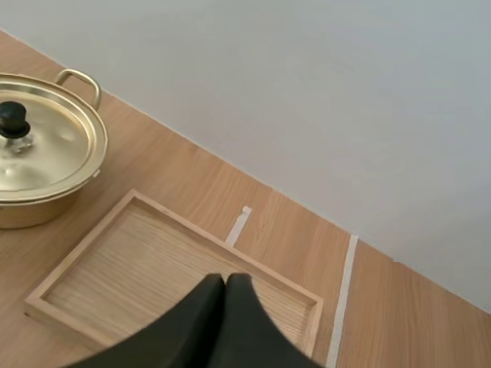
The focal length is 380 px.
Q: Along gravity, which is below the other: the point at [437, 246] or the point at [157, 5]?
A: The point at [437, 246]
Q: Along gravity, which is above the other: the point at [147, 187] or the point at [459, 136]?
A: The point at [459, 136]
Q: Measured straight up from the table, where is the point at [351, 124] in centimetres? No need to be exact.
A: 16 cm
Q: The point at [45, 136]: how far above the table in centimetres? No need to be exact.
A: 7 cm
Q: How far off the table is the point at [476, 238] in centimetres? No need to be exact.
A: 10 cm
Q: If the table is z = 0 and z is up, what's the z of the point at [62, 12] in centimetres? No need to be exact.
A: 8 cm
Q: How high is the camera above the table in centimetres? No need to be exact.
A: 38 cm
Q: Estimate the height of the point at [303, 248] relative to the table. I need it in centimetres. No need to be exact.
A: 0 cm
